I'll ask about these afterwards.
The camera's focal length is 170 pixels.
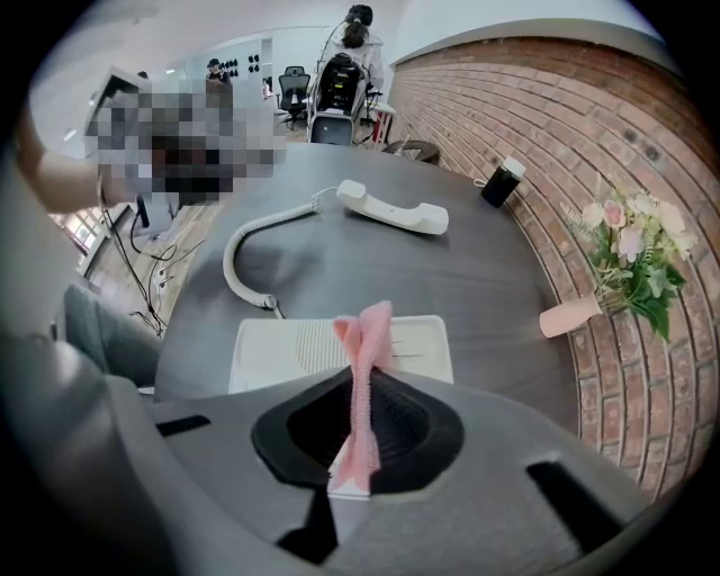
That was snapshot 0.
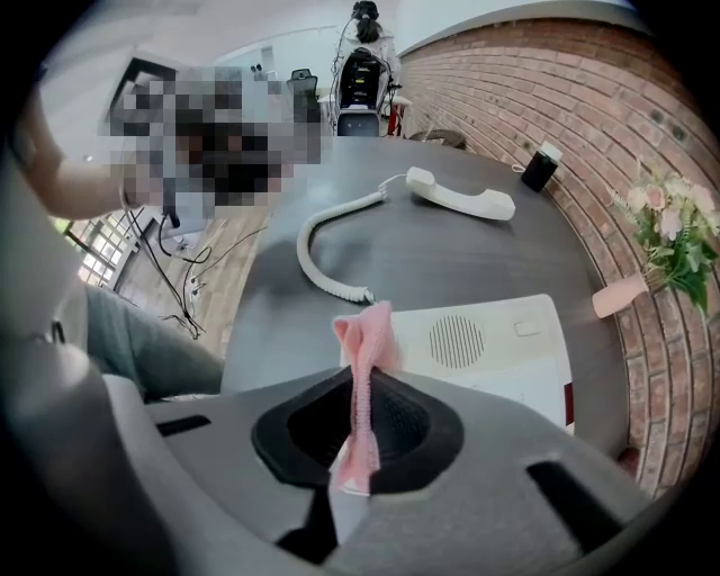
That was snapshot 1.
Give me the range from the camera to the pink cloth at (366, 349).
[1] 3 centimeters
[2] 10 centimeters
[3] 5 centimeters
[2] 10 centimeters
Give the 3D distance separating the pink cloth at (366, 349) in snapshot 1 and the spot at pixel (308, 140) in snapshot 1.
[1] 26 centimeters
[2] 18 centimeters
[2] 18 centimeters
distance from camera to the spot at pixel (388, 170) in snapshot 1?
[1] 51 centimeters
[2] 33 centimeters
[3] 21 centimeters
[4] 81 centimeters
[2] 33 centimeters
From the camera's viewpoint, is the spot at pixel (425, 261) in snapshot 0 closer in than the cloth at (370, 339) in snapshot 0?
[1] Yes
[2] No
[2] No
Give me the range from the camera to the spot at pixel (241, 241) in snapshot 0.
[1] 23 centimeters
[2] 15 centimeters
[1] 23 centimeters
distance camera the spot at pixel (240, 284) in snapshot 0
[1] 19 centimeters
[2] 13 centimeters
[1] 19 centimeters
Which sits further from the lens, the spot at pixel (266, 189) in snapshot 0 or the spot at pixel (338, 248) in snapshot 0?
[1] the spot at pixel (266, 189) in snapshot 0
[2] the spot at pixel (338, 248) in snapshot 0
[1] the spot at pixel (266, 189) in snapshot 0
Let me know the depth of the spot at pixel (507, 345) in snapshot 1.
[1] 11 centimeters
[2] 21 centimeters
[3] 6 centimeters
[1] 11 centimeters
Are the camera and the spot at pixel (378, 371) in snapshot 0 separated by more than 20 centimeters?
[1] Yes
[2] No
[2] No
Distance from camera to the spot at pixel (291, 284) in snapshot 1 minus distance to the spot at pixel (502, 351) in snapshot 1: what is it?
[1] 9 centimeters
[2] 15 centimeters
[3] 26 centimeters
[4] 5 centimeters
[1] 9 centimeters
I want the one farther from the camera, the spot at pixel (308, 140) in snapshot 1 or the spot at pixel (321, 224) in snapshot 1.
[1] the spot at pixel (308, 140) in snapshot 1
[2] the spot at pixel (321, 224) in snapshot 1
[2] the spot at pixel (321, 224) in snapshot 1
